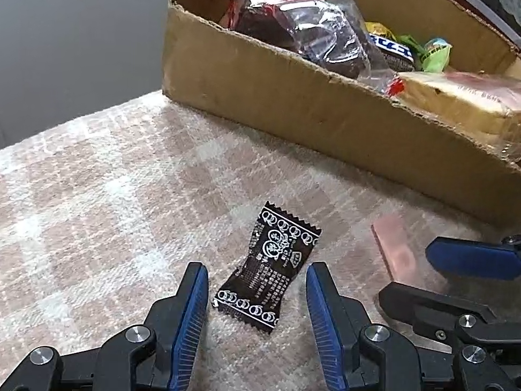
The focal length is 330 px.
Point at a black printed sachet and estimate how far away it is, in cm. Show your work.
Location: (282, 240)
Endpoints: (241, 319), (295, 216)
Size in the image = sqrt((295 - 241)^2 + (319 - 216)^2) = 116 px
Actual size ≈ 4.9 cm
Distance = focal length * actual size / size in the image = 330 * 4.9 / 116 = 13.9 cm
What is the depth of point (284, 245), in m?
0.14
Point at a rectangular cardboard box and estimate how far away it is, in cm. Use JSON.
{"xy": [217, 71], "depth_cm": 13.6}
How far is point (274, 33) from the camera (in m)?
0.16
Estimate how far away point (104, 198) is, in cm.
13.6
